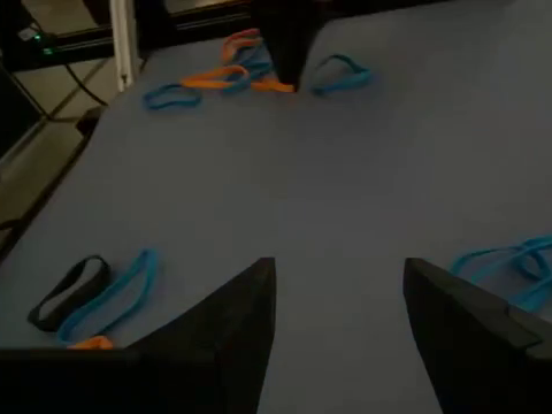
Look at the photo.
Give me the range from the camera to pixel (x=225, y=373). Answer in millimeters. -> Close to 62 millimeters.
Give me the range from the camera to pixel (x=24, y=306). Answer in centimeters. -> 28 centimeters, roughly.
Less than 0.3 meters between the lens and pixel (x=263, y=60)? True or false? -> False
